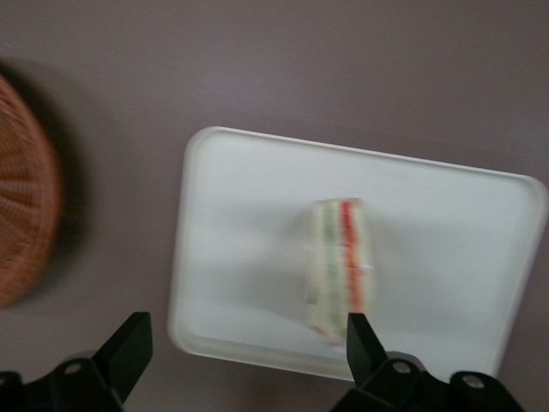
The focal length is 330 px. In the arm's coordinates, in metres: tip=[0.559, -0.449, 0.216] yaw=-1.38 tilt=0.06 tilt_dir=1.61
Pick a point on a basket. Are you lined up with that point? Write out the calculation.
Basket: pixel (22, 227)
Going straight down, the gripper lands at: (275, 227)
Gap right in the image ≈ -0.286 m
Gap up in the image ≈ 0.003 m
Image right, in the arm's axes = (cos(yaw), sin(yaw)) = (cos(-1.38), sin(-1.38)) = (0.190, -0.982)
Image up, in the arm's axes = (-sin(yaw), cos(yaw)) = (0.982, 0.190)
Move = gap right · image right + gap up · image up = -0.286 · (0.190, -0.982) + 0.003 · (0.982, 0.190) = (-0.051, 0.281) m
New position = tip + move = (0.559, -0.449) + (-0.051, 0.281) = (0.508, -0.168) m
Length of the move = √((-0.051)² + 0.281²) = 0.286 m
Lined up (within 0.02 m)? 0.286 ≥ 0.02, so no
